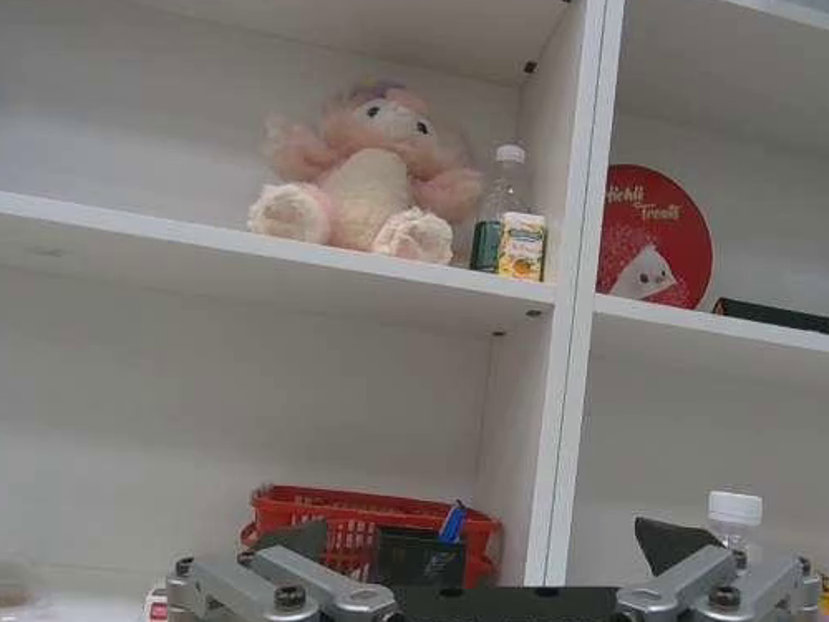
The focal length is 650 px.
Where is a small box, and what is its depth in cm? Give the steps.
Location: (519, 259)
Edges: (500, 244), (545, 249)
Apparent span = √((545 - 500)² + (249 - 244)²) = 45 px
True span ≈ 4.5 cm
Distance from the camera = focal length × true span / apparent span = 650 × 4.5 / 45 = 65.0 cm
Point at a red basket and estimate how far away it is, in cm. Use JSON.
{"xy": [353, 516], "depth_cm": 60.1}
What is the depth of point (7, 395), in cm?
72.5
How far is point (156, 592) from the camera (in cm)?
58.8
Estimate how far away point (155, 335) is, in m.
0.759
